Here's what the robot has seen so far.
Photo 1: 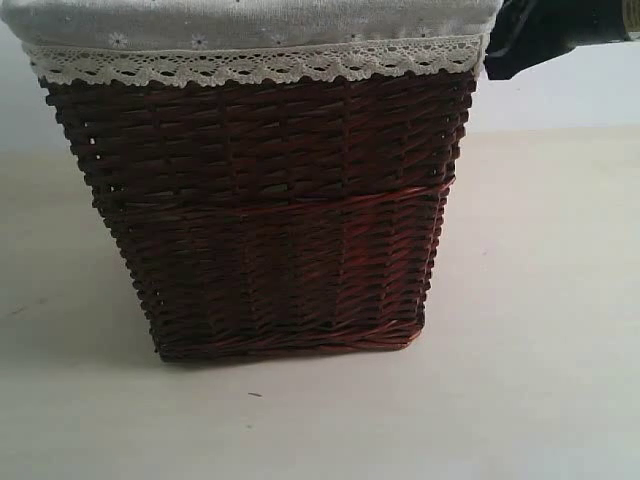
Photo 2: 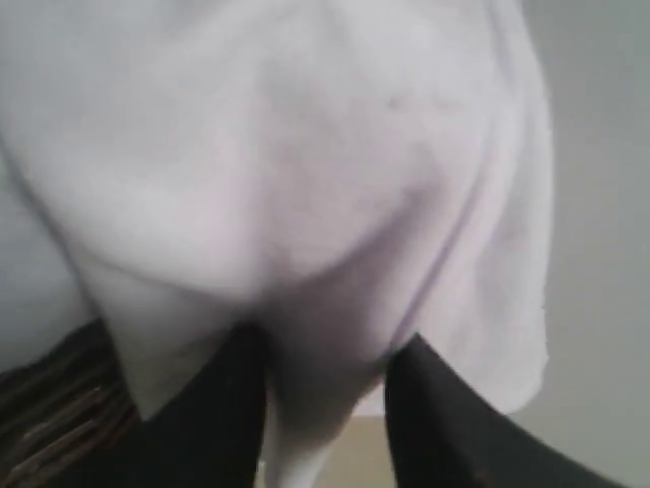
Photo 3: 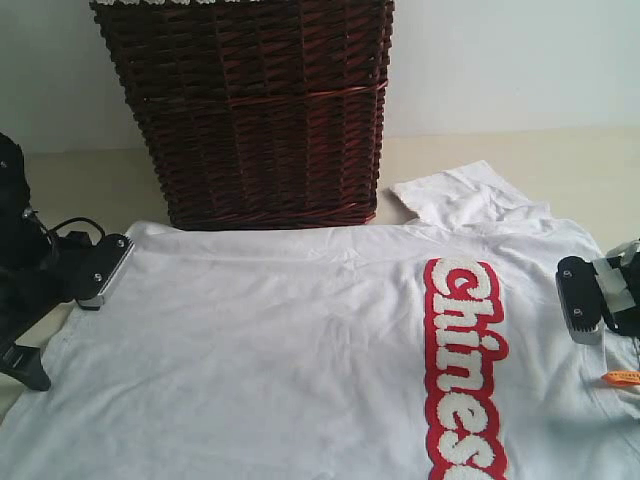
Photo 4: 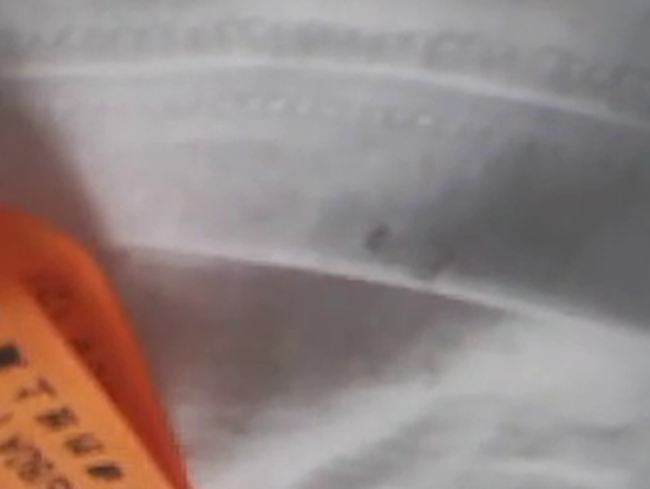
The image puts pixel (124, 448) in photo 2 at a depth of 6.9 cm.
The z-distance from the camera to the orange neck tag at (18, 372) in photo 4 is 9.0 cm.
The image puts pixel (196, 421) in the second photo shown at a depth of 7.7 cm.
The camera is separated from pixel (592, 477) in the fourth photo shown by 11.7 cm.
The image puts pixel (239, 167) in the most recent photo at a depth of 9.1 cm.
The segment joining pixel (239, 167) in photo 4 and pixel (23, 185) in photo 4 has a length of 1.6 cm.
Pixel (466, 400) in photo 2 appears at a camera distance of 8.4 cm.
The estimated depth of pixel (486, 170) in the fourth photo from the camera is 9.1 cm.
